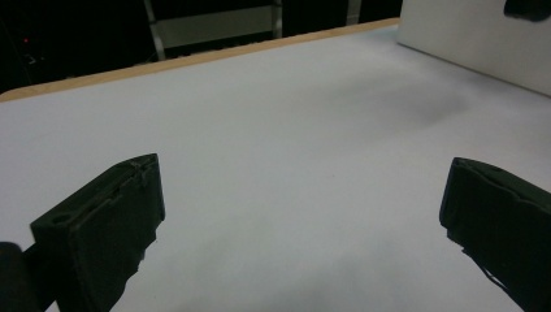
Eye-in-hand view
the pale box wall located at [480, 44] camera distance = 357 mm
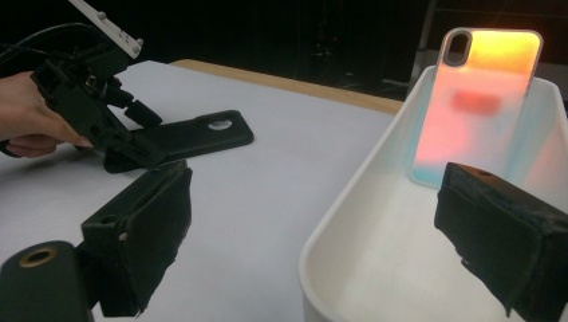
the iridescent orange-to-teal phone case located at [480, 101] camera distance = 257 mm
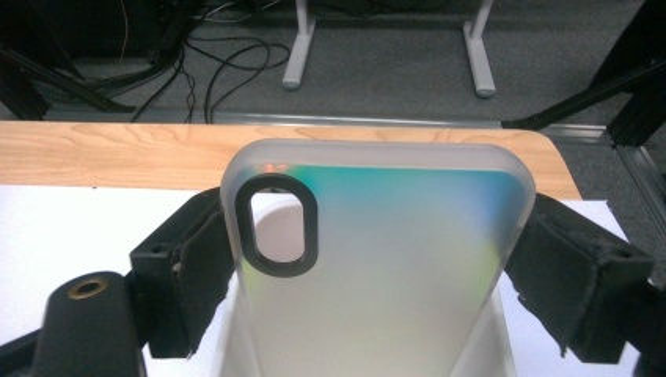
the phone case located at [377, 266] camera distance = 83 mm
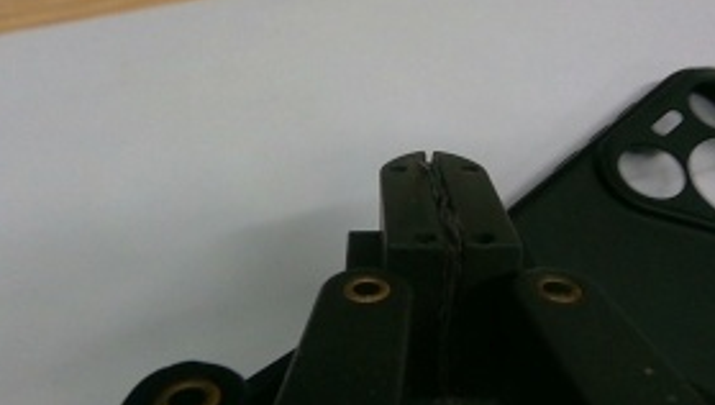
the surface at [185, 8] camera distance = 191 mm
